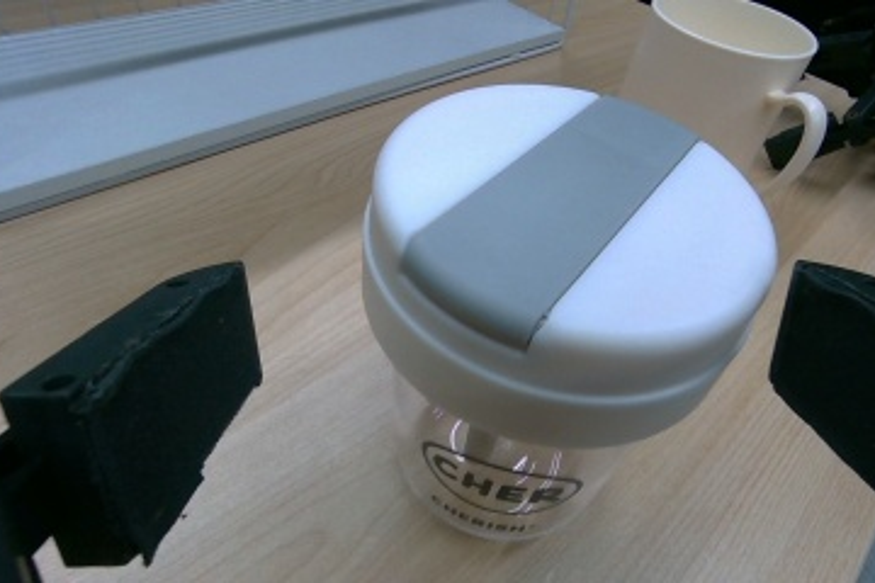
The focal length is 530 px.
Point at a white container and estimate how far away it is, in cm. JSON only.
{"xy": [569, 241], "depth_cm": 9.5}
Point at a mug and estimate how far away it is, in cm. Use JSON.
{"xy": [723, 54], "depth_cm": 23.7}
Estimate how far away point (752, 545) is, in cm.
17.8
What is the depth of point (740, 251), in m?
0.101
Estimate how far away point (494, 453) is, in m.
0.115
